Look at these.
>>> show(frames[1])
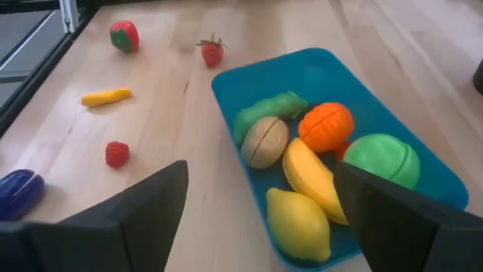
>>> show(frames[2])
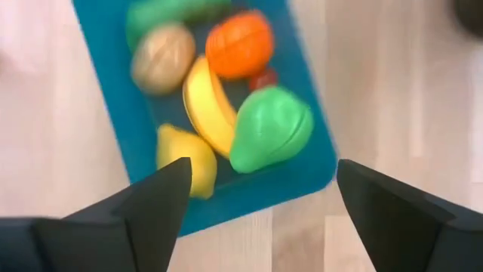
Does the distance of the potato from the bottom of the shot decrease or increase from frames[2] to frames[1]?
decrease
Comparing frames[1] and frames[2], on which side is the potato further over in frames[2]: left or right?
left
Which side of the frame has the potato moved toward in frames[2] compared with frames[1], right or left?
left
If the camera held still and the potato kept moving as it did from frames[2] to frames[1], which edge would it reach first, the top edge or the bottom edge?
the bottom edge
